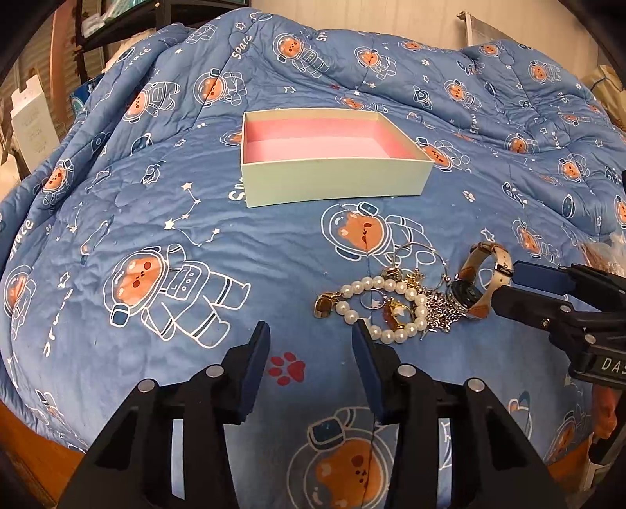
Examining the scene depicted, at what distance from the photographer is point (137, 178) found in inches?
9.92

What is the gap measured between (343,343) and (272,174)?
14.9 centimetres

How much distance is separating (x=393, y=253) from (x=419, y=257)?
24 millimetres

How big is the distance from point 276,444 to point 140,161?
0.399m

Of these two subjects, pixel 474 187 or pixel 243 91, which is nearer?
pixel 474 187

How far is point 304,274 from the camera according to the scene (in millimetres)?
176

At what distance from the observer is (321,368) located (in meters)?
0.132

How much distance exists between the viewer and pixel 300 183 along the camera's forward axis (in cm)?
21.3

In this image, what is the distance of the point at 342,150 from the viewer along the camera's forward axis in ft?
0.991

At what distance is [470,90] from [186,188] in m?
0.718

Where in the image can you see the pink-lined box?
(333, 157)

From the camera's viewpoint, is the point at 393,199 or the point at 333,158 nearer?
the point at 333,158

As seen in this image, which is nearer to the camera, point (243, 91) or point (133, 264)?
point (133, 264)

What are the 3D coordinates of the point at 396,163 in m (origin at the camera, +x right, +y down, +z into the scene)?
(0.083, -0.098, 0.212)

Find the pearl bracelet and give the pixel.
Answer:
(387,302)

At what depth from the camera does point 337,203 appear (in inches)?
9.24

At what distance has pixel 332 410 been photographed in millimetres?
116

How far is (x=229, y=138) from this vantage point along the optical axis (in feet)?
1.036

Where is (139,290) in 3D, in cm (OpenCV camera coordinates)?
(-13.6, 2.1, 15.2)
